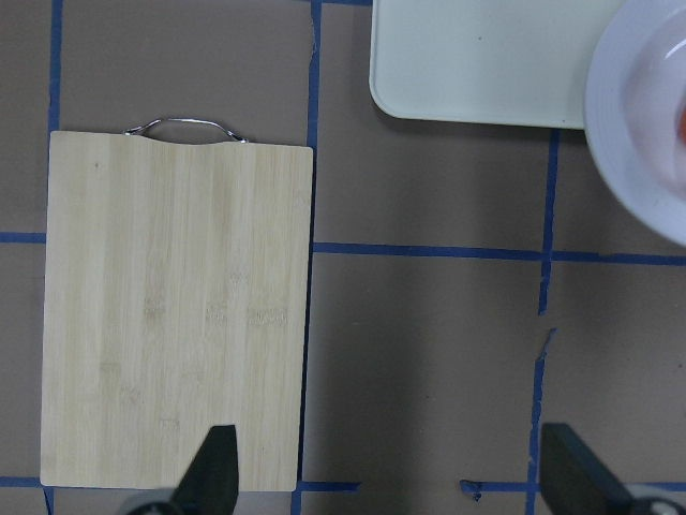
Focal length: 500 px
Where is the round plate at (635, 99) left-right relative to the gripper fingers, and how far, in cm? Just about 24.4 centimeters right.
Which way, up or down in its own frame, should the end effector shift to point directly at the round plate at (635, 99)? Shift up.
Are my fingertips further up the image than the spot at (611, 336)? No.
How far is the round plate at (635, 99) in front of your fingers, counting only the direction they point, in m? Estimated 0.295 meters.
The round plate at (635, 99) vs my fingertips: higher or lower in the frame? In the frame, the round plate at (635, 99) appears higher than the fingertips.
